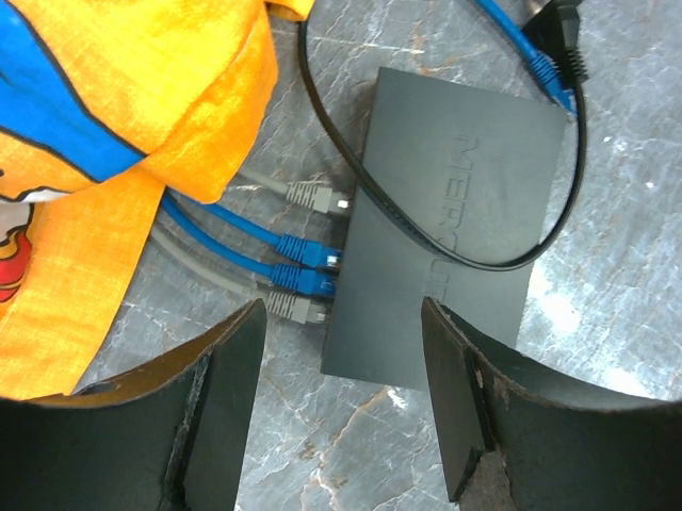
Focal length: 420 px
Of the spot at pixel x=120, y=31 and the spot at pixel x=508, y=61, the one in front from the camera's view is the spot at pixel x=120, y=31.
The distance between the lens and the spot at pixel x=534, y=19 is 22 centimetres.
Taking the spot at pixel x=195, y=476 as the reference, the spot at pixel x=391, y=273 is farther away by 13 centimetres.
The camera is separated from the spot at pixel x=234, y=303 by 24 centimetres.
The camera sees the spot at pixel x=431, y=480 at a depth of 25 centimetres.
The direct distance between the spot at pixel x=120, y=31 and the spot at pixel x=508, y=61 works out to 19 centimetres.
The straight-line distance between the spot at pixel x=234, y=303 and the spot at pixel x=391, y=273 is 9 centimetres.
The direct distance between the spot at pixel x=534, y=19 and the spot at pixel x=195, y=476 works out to 26 centimetres.
